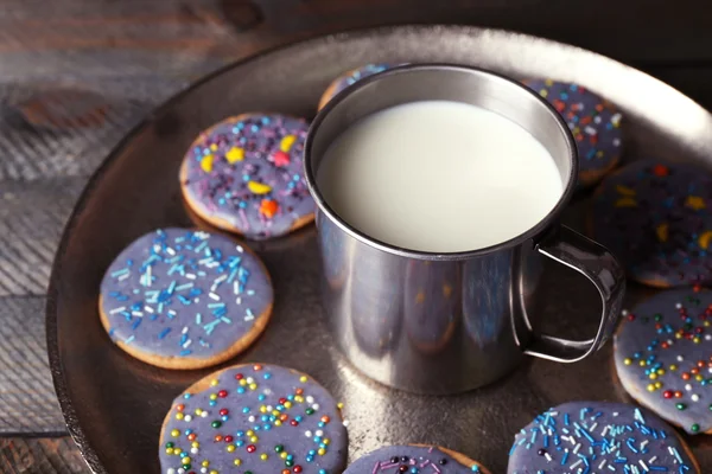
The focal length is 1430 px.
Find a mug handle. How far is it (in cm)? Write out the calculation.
Pixel: (596, 275)
Endpoints: (557, 360), (592, 241)
Span in the image = √((592 − 557)² + (360 − 241)²) = 124 px
Physical span ≈ 3.8 cm
Depth = focal length × physical span / span in the image = 1430 × 3.8 / 124 = 43.8 cm
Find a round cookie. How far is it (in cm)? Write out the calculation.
Pixel: (185, 299)
Endpoints: (99, 301), (272, 295)
Span in the image = √((272 − 99)² + (301 − 295)²) = 173 px
Physical span ≈ 6.1 cm
Depth = focal length × physical span / span in the image = 1430 × 6.1 / 173 = 50.4 cm
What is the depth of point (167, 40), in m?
0.654
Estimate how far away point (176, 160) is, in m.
0.550
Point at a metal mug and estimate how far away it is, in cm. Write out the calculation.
Pixel: (450, 289)
Endpoints: (421, 64), (469, 389)
Span in the image = √((469 − 421)² + (389 − 64)²) = 329 px
Physical span ≈ 10.6 cm
Depth = focal length × physical span / span in the image = 1430 × 10.6 / 329 = 46.1 cm
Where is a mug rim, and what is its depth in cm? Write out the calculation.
Pixel: (420, 252)
Endpoints: (304, 158), (574, 177)
Span in the image = √((574 − 304)² + (177 − 158)²) = 271 px
Physical span ≈ 8.3 cm
Depth = focal length × physical span / span in the image = 1430 × 8.3 / 271 = 43.8 cm
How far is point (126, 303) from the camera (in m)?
0.497
